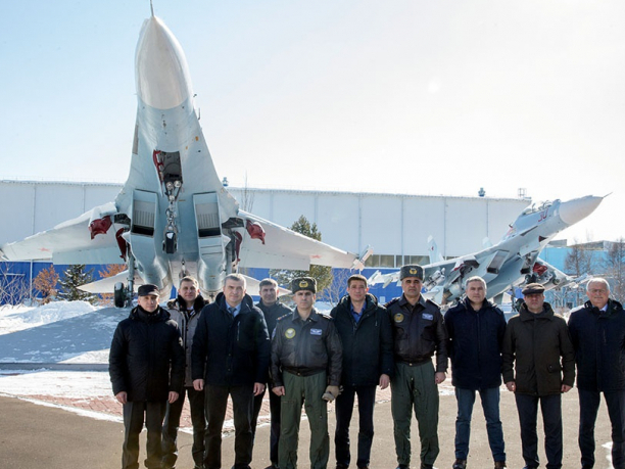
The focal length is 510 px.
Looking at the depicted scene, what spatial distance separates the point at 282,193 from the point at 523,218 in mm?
26974

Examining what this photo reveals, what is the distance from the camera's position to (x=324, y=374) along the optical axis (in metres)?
4.65

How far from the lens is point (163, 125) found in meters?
10.4

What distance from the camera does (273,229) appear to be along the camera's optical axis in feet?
52.0

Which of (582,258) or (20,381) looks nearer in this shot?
(20,381)

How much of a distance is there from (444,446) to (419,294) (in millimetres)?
1773

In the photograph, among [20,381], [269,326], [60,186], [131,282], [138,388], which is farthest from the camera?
[60,186]

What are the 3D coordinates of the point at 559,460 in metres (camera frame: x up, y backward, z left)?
(-2.04, -4.52, -2.23)

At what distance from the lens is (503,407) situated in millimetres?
7171

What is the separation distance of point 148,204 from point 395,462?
8.71m

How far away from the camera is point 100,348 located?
40.4 feet

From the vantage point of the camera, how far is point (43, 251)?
15716mm

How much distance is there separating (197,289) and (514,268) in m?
17.7

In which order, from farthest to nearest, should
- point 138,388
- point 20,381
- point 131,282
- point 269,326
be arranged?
point 131,282 → point 20,381 → point 269,326 → point 138,388

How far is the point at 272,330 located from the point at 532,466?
9.27ft

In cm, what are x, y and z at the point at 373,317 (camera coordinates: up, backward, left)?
(-80, -491, -59)

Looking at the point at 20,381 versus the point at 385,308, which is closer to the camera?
the point at 385,308

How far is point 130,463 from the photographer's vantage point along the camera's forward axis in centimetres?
426

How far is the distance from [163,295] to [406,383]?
11231 millimetres

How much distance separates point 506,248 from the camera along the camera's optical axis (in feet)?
65.5

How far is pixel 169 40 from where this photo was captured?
29.2 ft

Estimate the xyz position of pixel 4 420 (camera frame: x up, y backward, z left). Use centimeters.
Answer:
(-217, -604, 359)

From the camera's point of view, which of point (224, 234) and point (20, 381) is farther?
point (224, 234)
